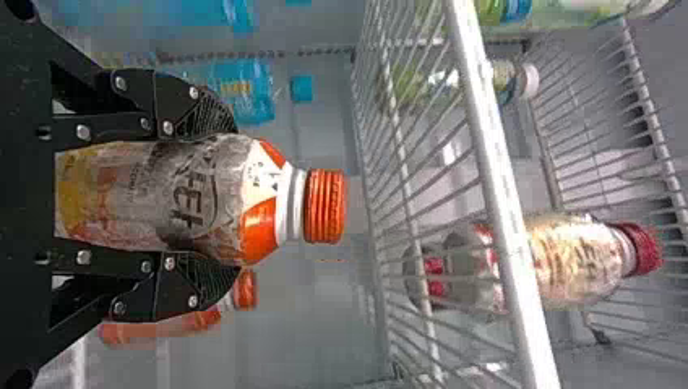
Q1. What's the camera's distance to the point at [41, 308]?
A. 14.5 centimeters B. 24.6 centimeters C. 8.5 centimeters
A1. C. 8.5 centimeters

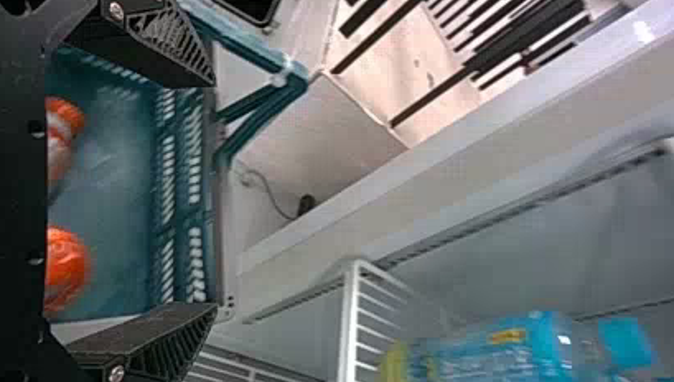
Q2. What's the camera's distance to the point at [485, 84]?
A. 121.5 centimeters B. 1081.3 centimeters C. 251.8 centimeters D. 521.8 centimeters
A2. C. 251.8 centimeters

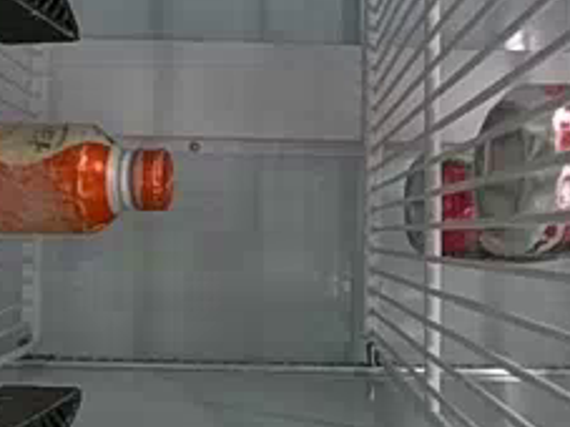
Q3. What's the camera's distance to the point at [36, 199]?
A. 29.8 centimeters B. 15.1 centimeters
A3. A. 29.8 centimeters

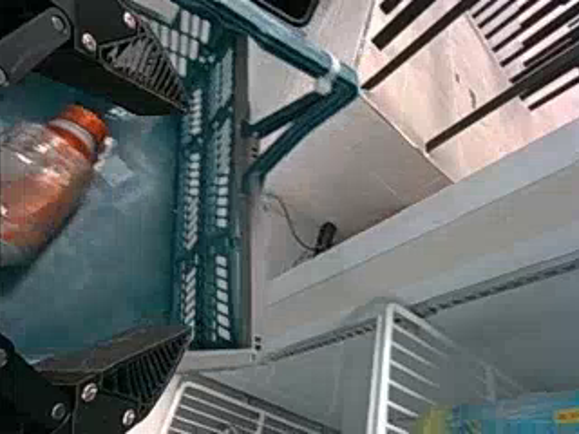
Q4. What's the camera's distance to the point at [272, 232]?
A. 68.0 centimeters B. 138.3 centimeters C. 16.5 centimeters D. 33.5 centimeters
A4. B. 138.3 centimeters

